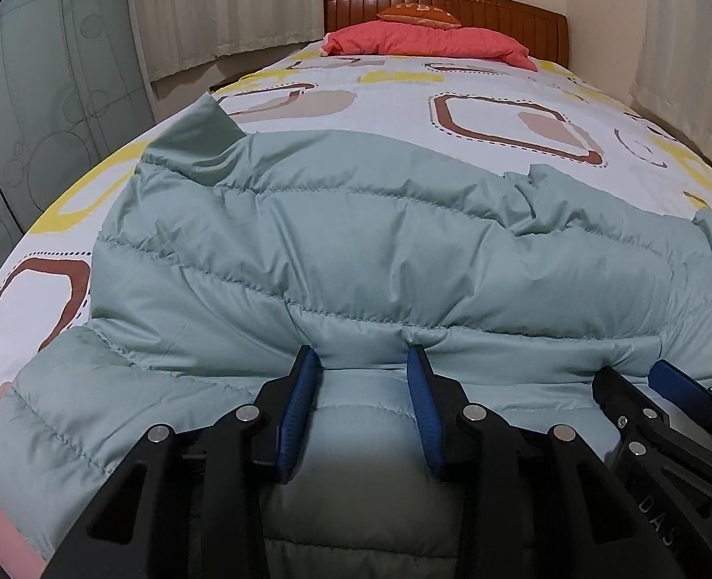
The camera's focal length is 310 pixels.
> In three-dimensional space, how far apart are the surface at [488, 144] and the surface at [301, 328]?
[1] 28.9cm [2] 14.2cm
[1] 28.9cm
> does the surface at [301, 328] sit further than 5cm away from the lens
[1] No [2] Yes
[2] Yes
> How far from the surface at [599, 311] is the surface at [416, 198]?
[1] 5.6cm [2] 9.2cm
[2] 9.2cm
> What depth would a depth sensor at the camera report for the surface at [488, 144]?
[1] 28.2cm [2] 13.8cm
[1] 28.2cm
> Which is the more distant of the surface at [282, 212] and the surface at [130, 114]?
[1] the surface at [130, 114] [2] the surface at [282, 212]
[1] the surface at [130, 114]
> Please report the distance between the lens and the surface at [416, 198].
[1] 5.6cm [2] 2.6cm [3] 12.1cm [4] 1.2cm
[3] 12.1cm
